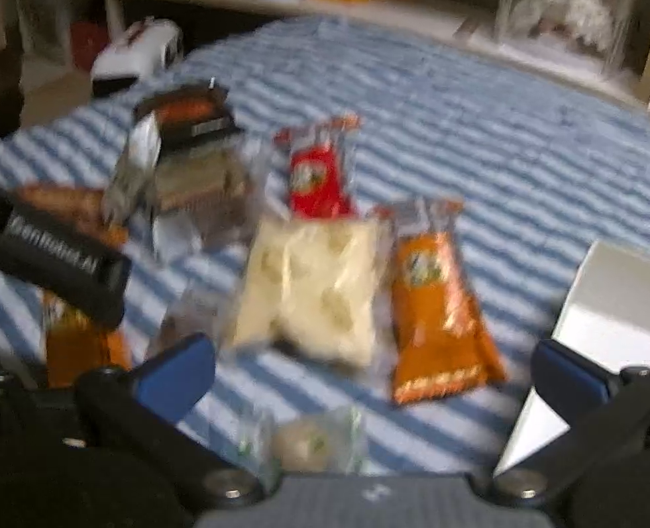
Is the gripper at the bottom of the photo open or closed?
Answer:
It's open
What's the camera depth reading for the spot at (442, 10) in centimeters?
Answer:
64 cm
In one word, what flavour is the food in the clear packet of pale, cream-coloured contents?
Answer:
The photo can't show how it tastes, so I can't tell.
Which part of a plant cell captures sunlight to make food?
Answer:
The chloroplast
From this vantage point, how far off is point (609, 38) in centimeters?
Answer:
44 cm
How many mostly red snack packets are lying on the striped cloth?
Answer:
There is one red packet on the cloth.
